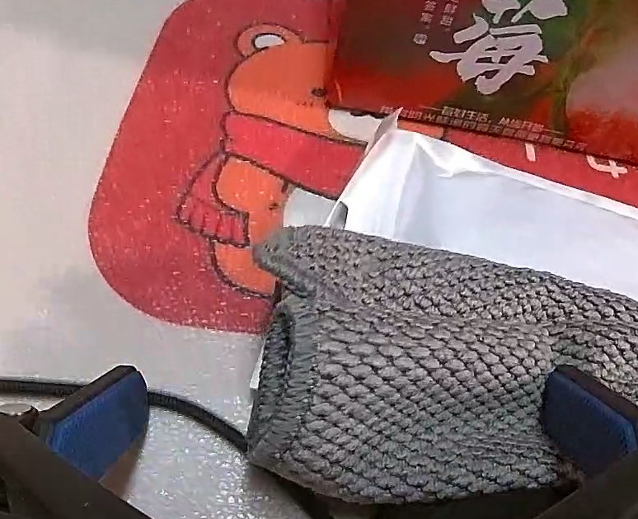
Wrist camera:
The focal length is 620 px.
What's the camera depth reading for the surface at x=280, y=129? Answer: 22.2 cm
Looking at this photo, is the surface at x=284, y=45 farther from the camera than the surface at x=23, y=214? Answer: Yes
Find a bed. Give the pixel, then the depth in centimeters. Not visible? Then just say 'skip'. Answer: skip
